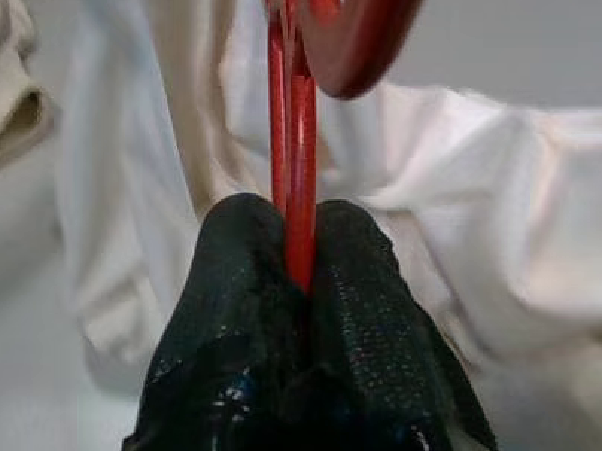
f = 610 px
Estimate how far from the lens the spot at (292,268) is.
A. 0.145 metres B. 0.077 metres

B

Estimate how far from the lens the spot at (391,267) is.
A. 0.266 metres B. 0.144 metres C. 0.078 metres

C

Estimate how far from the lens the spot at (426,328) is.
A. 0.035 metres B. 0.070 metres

B

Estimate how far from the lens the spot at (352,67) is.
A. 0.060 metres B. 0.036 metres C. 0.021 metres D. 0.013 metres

A

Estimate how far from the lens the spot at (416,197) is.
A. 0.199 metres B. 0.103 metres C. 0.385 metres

A

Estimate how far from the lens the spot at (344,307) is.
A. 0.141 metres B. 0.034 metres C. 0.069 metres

C

